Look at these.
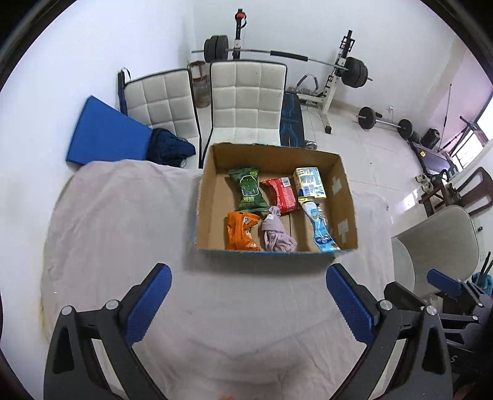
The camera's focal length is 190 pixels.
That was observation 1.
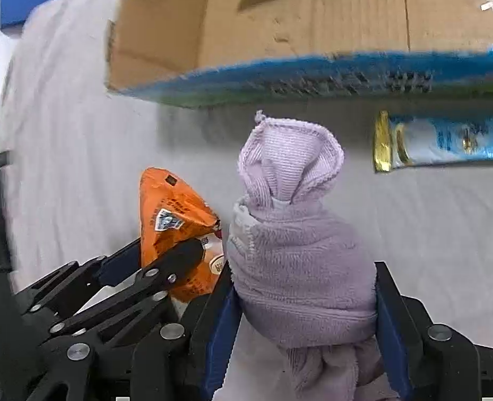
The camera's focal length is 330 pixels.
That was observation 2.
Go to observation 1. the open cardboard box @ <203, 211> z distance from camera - 38.6 centimeters
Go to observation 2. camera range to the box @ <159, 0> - 24.8 centimeters
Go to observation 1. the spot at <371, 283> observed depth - 40.5 centimeters
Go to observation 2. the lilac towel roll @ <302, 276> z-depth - 9.7 centimeters
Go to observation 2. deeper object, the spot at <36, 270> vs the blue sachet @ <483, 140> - the spot at <36, 270>
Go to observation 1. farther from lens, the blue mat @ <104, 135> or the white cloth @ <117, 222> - the blue mat
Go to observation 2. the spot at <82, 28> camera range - 42.8 centimeters
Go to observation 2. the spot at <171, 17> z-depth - 26.5 centimeters
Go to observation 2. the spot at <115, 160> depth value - 37.9 centimeters
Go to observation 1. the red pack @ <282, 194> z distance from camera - 46.6 centimeters
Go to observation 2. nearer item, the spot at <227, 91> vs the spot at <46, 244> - the spot at <227, 91>
